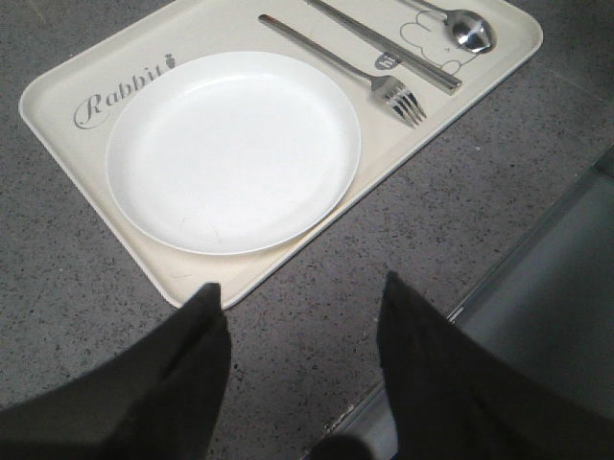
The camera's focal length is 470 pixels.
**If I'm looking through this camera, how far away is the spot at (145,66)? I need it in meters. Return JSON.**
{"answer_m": 0.409}

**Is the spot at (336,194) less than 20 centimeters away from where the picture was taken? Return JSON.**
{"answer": false}

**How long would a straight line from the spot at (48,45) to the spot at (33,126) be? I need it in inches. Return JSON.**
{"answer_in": 4.4}

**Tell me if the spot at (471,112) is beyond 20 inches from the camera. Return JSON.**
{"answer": false}

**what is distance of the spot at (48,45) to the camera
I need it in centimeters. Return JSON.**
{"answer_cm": 43.3}

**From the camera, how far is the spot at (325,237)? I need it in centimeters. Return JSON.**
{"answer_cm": 32.2}

